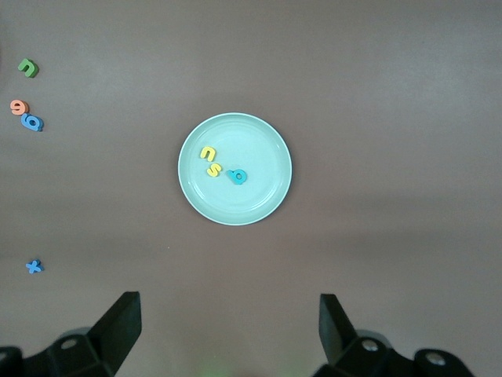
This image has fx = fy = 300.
Euclidean distance to the blue plate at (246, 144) from fingertips (inches) = 15.7
